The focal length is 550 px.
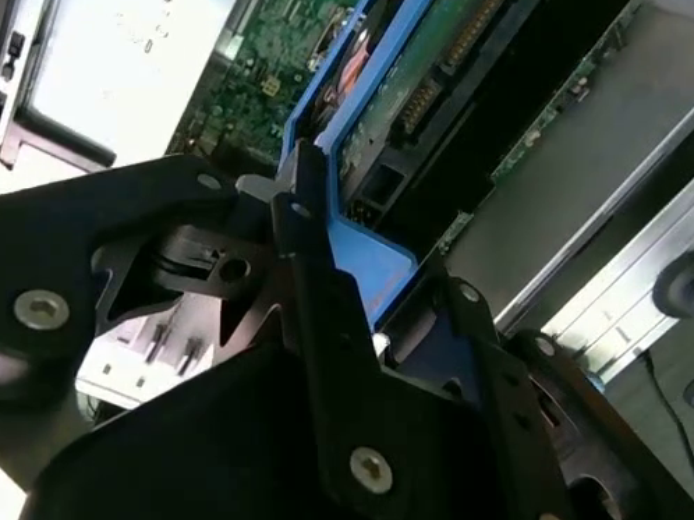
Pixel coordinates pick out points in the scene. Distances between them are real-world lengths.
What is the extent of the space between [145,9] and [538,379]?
251 mm

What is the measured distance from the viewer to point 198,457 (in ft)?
0.207

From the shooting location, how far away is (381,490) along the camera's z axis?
0.065m

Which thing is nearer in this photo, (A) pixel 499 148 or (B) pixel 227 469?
(B) pixel 227 469

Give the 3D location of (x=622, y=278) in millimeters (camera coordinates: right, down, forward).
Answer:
(272, 18, 560)

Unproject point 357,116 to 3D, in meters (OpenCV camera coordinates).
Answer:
(0.003, -0.040, 0.151)

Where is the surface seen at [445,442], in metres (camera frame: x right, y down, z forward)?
(0.014, 0.027, 0.083)

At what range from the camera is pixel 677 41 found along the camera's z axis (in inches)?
13.94

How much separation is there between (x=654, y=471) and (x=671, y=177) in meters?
0.257

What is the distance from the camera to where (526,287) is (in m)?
0.354

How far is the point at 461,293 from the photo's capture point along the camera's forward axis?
12.8 cm

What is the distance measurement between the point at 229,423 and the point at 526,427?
1.89 inches

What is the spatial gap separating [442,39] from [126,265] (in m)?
0.082

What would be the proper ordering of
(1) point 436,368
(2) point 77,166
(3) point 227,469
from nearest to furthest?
(3) point 227,469, (1) point 436,368, (2) point 77,166

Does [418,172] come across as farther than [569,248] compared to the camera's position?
No

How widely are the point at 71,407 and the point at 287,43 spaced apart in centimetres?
38.5

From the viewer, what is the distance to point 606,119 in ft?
1.251

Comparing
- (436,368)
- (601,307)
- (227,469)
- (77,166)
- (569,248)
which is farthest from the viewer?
(601,307)

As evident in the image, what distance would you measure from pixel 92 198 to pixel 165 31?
21.7 centimetres

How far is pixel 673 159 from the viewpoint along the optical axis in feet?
1.000

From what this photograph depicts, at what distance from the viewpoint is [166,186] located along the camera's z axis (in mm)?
98

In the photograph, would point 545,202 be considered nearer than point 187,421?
No

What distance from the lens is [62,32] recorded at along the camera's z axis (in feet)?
0.873
